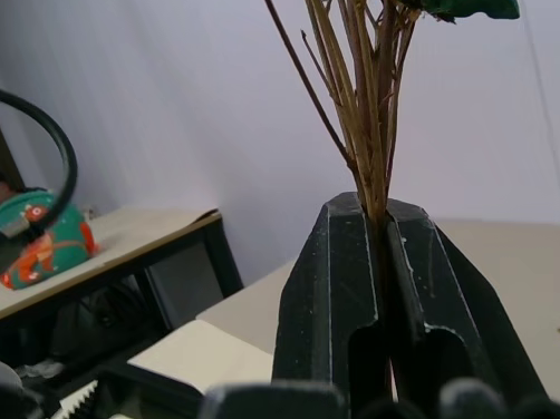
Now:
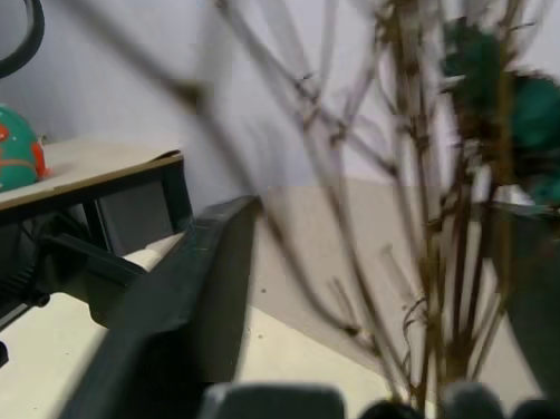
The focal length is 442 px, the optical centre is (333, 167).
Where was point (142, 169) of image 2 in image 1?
[184, 233]
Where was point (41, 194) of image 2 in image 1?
[93, 271]
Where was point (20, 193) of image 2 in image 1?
[74, 273]
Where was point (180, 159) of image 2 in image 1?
[218, 218]
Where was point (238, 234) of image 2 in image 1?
on the gripper
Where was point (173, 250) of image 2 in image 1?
on the gripper
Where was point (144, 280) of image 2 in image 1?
on the gripper
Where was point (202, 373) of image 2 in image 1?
on the gripper
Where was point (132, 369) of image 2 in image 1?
on the gripper
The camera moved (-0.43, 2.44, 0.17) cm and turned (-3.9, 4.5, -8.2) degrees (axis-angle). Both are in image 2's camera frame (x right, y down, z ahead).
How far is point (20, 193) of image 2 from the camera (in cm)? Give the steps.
Match in image 1: (74, 273)
Lens distortion: small
Corrected for the turn = (74, 273) rotated by (3.9, -4.5, 8.2) degrees = (17, 205)
Shift in y = 205 - 193 = 12 px
Pixels from centre = 205 - 167 = 38 px
Depth = (focal length × move down - pixels from centre × move ahead) / shift = (442 × 2.44 - 38 × 0.17) / 12 = (1078.48 - 6.46) / 12 = 1072.02 / 12 = 89.3 cm
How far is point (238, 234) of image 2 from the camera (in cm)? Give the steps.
Match in image 1: it moves with the camera, so can't triangulate
Depth by eye ≈ 8.9 cm
